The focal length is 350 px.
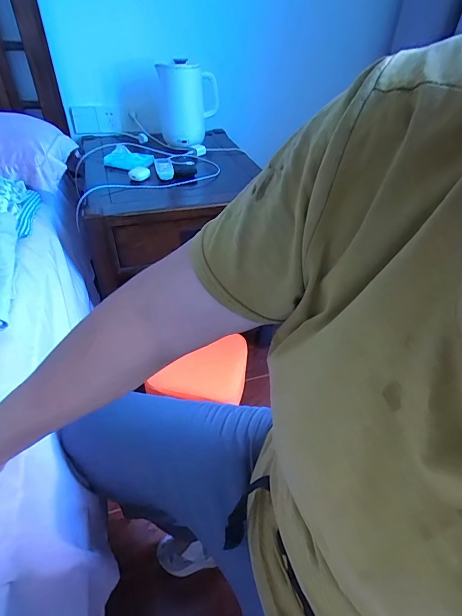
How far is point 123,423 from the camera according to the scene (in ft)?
1.699

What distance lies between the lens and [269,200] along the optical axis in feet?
0.800

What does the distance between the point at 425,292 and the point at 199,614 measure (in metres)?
0.906

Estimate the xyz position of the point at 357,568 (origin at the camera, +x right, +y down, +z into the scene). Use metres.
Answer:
(0.073, 0.150, 0.201)

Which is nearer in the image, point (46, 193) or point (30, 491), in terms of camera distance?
point (30, 491)

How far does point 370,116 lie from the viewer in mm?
193

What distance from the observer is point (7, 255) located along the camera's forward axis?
2.291 feet

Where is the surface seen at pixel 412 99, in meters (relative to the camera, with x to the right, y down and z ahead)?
(0.095, -0.109, 0.183)

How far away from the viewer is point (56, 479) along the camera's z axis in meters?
0.501

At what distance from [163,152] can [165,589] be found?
3.938 feet

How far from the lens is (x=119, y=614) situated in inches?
29.74

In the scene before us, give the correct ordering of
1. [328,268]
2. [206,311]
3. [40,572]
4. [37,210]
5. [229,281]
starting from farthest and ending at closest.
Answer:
[37,210] → [40,572] → [206,311] → [229,281] → [328,268]

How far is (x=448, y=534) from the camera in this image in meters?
0.174

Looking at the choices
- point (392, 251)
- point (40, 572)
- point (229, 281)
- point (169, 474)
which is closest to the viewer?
point (392, 251)

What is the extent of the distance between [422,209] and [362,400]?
113mm

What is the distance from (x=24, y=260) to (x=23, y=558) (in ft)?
1.831

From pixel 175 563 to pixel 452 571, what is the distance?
0.783 meters

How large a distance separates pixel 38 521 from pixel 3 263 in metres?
0.466

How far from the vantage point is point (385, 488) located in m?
0.200

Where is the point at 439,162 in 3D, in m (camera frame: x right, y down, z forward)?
(0.105, -0.074, 0.177)

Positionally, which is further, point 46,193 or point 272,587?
point 46,193

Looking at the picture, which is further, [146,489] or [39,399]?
[146,489]

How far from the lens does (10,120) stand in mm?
1055
